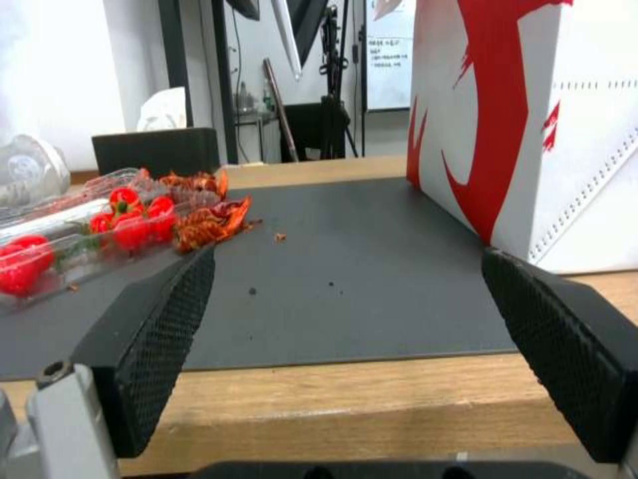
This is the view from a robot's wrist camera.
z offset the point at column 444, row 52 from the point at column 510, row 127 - 86 millimeters
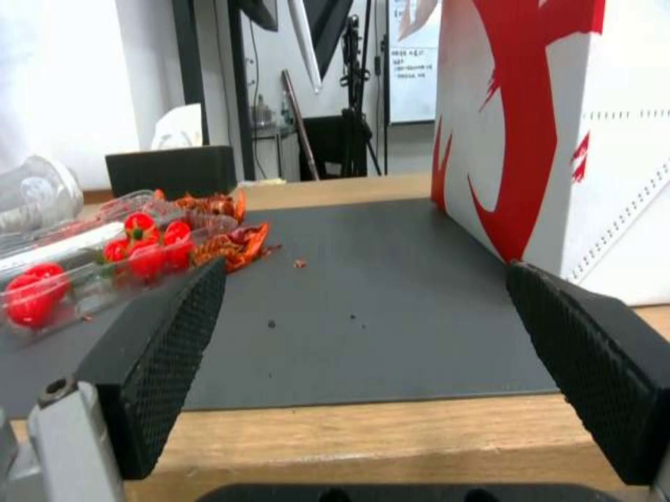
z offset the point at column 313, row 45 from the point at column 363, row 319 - 1011 millimeters
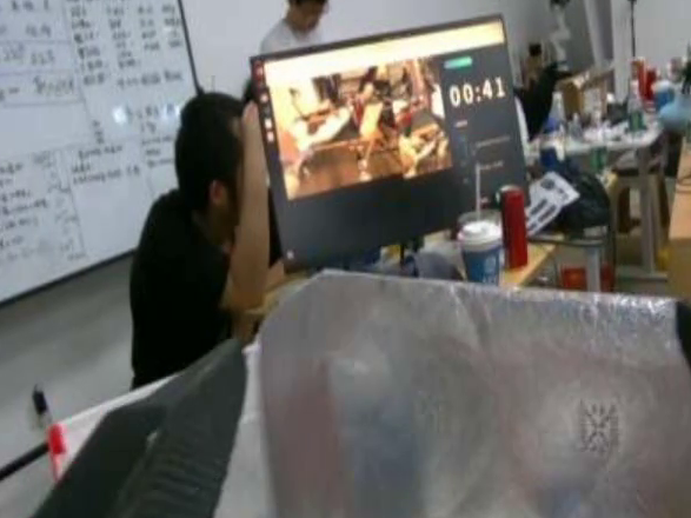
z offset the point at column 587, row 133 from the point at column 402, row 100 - 922 millimeters
